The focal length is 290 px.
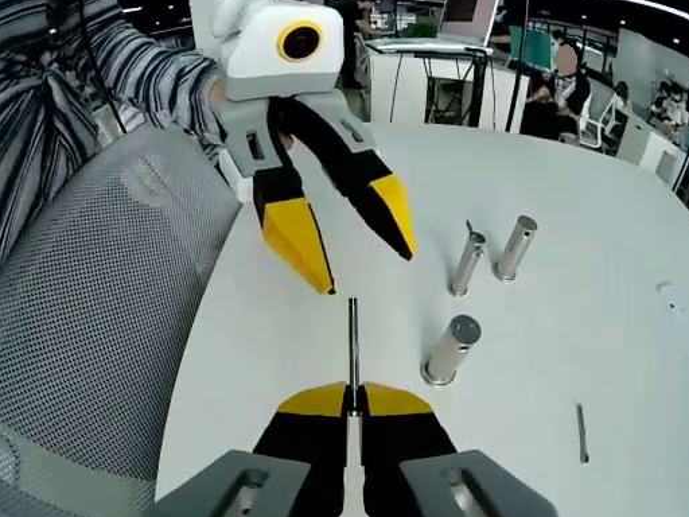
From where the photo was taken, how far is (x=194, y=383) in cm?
18.8

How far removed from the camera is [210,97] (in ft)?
0.556

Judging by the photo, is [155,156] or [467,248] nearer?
[467,248]

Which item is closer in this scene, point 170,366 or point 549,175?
point 170,366

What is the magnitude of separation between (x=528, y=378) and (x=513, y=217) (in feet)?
0.690

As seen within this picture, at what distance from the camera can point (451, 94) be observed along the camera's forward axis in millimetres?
2154

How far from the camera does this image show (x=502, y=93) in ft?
5.105

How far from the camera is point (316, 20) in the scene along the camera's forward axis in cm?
11.8

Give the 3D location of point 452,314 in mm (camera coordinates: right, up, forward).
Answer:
(91, -47, 225)

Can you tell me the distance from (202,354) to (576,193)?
22.38 inches

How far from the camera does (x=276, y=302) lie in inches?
9.56

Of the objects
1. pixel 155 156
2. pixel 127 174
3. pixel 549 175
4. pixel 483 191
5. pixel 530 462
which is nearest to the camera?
pixel 530 462

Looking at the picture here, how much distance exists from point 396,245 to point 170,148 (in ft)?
0.927

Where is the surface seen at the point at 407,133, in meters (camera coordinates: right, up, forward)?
(0.118, 0.233, 0.490)

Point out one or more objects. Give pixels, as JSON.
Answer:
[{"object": "mesh chair", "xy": [94, 334]}]

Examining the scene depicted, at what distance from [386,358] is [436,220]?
0.176 m

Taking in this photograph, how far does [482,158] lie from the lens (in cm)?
42.3

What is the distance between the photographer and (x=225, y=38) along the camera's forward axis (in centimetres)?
12.9
